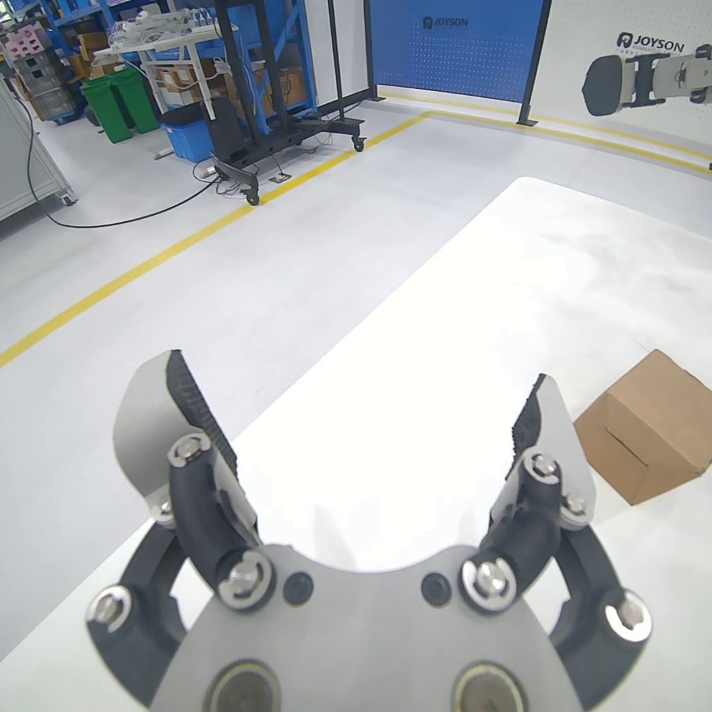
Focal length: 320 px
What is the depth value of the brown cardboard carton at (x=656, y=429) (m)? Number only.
0.224

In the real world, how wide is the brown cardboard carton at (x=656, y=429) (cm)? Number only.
11.0

